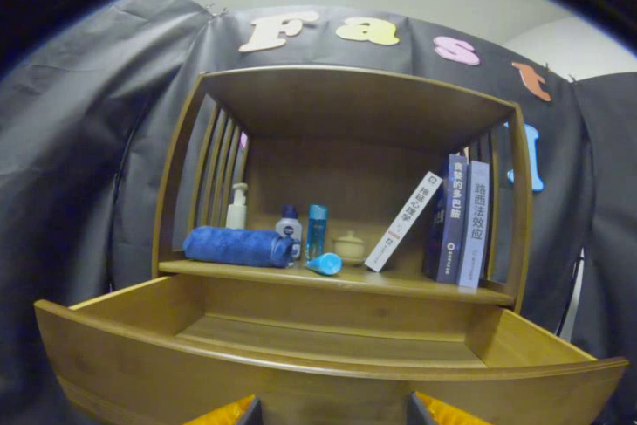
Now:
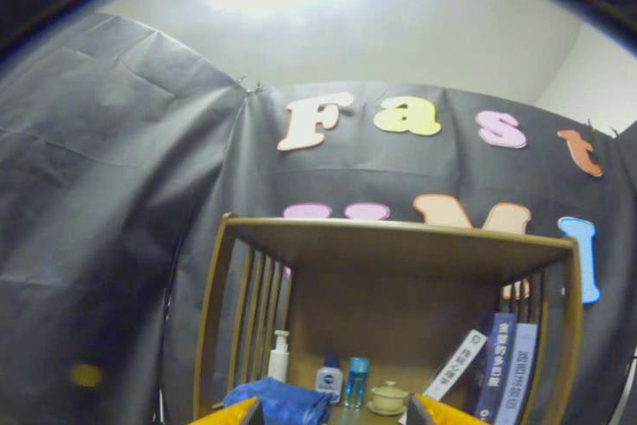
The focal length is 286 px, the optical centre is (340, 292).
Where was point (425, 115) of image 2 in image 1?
[385, 31]
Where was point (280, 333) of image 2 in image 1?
[238, 186]
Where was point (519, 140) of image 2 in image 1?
[473, 59]
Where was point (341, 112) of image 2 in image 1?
[305, 25]
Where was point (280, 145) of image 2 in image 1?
[241, 48]
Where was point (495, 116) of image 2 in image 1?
[452, 41]
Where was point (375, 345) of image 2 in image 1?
[330, 203]
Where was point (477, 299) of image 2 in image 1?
[427, 164]
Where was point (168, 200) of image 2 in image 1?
[128, 93]
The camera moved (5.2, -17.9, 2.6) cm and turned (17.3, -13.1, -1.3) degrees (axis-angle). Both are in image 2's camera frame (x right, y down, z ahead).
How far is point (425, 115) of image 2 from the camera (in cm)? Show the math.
In image 1: (385, 31)
Lens distortion: too large to triangulate
Depth by eye ≈ 84.9 cm
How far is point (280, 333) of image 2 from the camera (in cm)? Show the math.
In image 1: (238, 186)
Lens distortion: too large to triangulate
Depth by eye ≈ 59.9 cm
